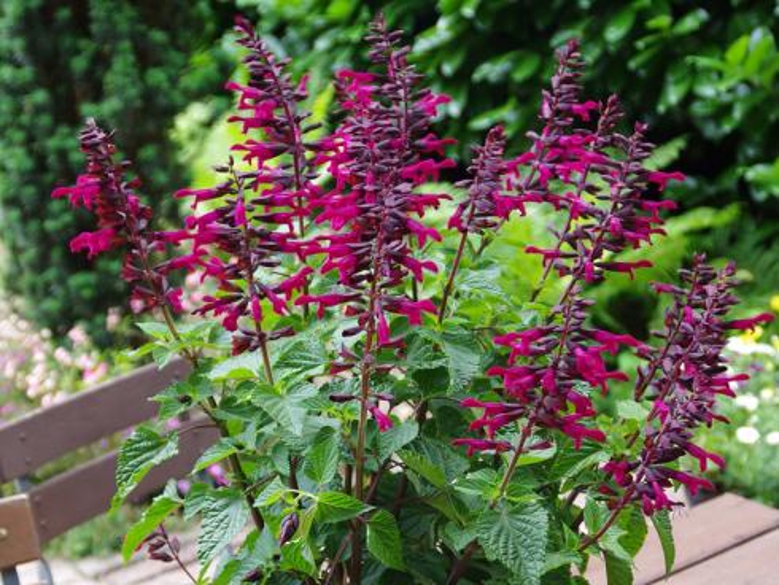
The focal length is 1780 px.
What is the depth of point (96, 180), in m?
1.328
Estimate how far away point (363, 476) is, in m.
1.384
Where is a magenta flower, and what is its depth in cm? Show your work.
Position in the image: (120, 221)
Endpoints: (81, 131), (159, 306)
Span in pixels = sqrt((159 - 81)**2 + (306 - 131)**2) = 192 px
Actual span ~ 14.6 cm
Depth = focal length * actual span / span in pixels = 1780 * 14.6 / 192 = 135.4 cm
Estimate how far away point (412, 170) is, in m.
1.358
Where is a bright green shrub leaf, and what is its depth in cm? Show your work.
Position in the image: (140, 458)
Endpoints: (112, 507), (172, 433)
Span in pixels = sqrt((172 - 112)**2 + (507 - 433)**2) = 95 px
Actual span ~ 7.6 cm
Depth = focal length * actual span / span in pixels = 1780 * 7.6 / 95 = 142.4 cm
